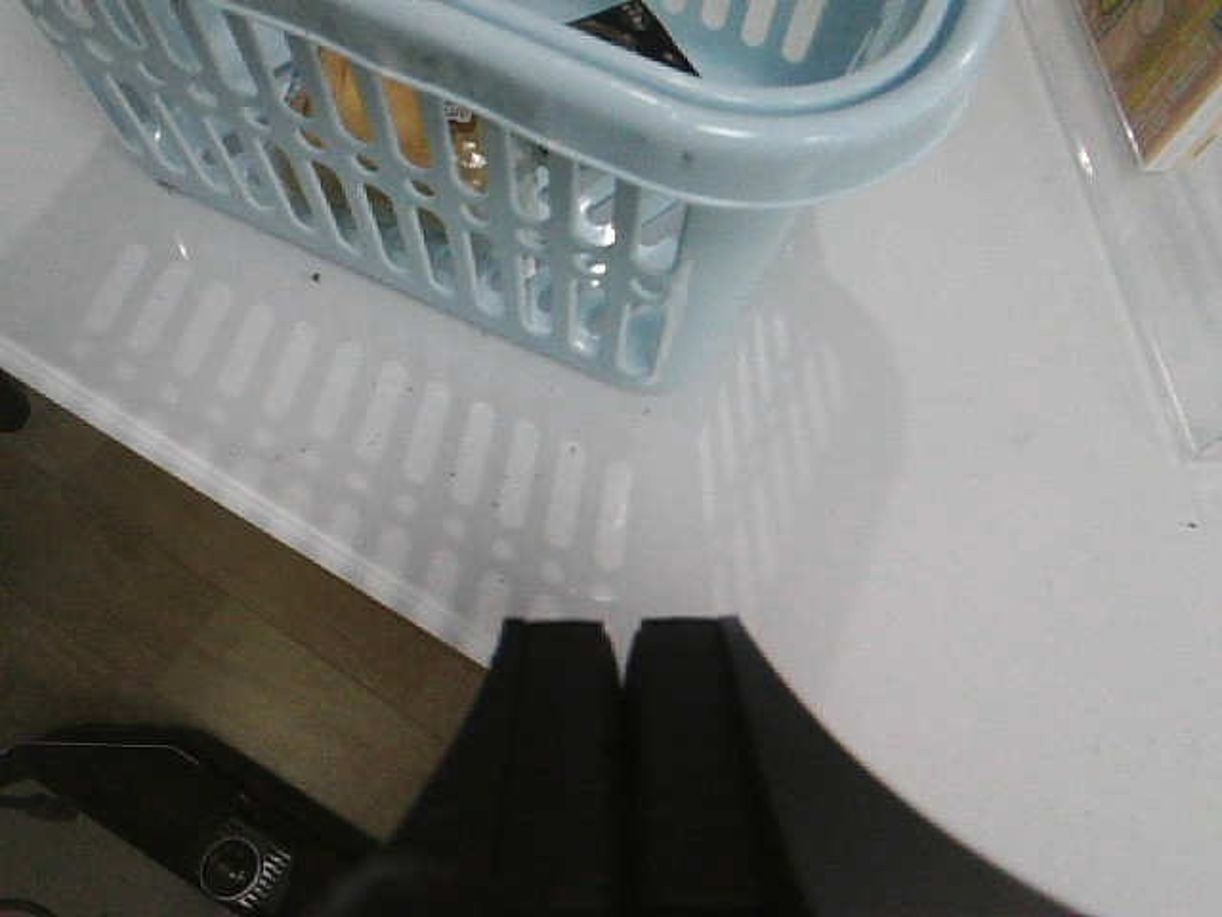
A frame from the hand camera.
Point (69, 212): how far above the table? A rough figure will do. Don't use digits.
zero centimetres
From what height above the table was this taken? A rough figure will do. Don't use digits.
thirty-three centimetres
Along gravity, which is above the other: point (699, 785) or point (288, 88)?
point (699, 785)
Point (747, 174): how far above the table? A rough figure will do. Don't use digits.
eighteen centimetres
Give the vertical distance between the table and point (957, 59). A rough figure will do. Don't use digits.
nineteen centimetres
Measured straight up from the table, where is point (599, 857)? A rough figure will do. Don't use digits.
twenty-five centimetres
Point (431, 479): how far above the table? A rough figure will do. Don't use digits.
zero centimetres
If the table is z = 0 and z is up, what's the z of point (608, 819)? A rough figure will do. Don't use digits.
twenty-five centimetres
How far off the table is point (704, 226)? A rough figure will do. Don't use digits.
thirteen centimetres
